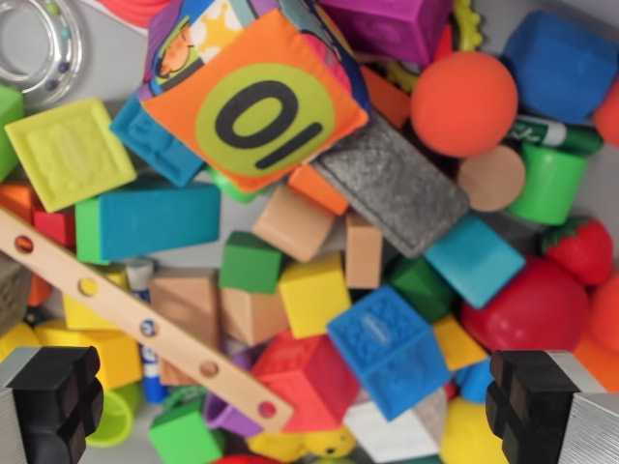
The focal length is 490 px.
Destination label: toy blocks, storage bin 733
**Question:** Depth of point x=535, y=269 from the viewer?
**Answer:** Approximately 12.7 inches.

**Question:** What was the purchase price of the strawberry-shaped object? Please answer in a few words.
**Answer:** Cannot be determined from the photo.

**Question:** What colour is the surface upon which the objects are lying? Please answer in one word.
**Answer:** Grey

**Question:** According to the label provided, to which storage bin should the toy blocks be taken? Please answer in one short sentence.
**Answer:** The toy blocks should be taken to storage bin 733.

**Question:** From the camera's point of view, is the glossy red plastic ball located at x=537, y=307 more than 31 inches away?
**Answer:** no

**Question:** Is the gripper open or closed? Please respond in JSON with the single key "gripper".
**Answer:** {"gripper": "open"}

